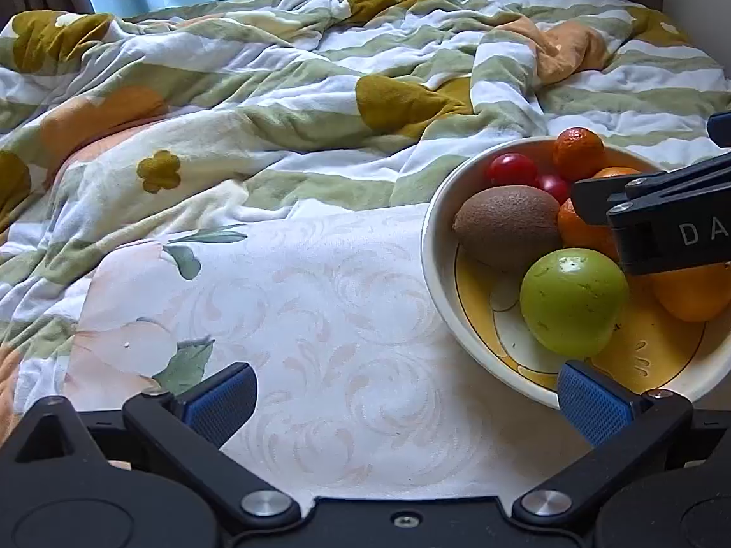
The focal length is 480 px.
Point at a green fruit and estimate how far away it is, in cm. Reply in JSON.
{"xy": [574, 292], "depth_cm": 20.9}
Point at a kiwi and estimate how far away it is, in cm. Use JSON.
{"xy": [507, 229], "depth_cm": 25.2}
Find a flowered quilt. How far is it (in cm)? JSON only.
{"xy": [100, 134], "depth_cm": 64.9}
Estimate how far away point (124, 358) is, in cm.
24.7
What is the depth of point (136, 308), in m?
0.27
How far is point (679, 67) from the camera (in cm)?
77.3
